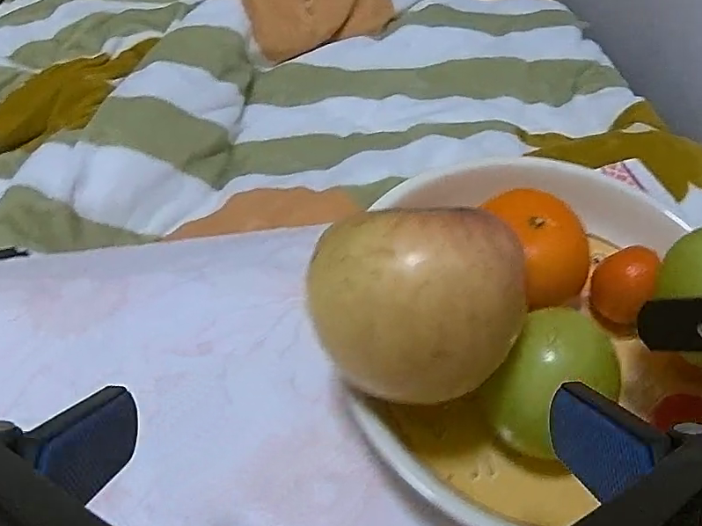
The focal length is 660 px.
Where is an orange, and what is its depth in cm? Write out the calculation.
Location: (552, 235)
Edge pixels: (518, 188), (572, 297)
Apparent span = sqrt((572 - 518)^2 + (297 - 188)^2) = 122 px
Physical span ≈ 5.2 cm
Depth = focal length * physical span / apparent span = 660 * 5.2 / 122 = 28.1 cm
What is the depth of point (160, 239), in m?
0.549
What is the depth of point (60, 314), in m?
0.274
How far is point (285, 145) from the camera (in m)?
0.669
